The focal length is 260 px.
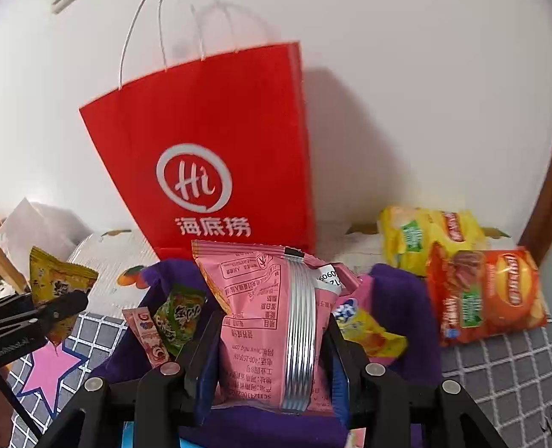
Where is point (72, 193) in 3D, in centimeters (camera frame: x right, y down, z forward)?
(-44.1, -8.2, 44.3)

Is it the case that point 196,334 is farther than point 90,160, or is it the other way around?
point 90,160

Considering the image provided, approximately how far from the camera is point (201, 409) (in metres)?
0.06

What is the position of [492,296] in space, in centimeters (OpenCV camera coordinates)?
(24.6, 7.3, 21.3)

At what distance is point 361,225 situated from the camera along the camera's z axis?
1.327 ft

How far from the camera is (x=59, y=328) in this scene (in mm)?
149

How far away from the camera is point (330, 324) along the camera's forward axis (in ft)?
0.31

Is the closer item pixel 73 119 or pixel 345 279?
pixel 345 279

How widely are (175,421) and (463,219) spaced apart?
0.40 metres

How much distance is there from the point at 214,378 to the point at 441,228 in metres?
0.33

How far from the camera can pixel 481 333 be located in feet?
0.68

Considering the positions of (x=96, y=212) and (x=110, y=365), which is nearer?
(x=110, y=365)

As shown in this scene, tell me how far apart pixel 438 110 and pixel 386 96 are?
0.260ft

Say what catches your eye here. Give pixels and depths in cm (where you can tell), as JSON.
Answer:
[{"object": "pink bag", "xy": [264, 329], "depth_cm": 8.4}, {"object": "grey checked mat", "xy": [515, 372]}, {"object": "orange chip bag", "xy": [485, 295], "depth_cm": 21.6}, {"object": "green packet", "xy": [178, 316], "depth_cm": 25.9}, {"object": "pink stick packet", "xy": [149, 333], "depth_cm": 25.3}, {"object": "yellow-and-pink packet", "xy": [370, 329], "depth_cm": 20.4}]

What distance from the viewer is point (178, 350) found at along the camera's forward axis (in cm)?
25.6

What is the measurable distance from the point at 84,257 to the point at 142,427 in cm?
53.0

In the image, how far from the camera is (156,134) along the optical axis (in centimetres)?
22.5

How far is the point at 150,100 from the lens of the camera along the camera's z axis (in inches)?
7.91
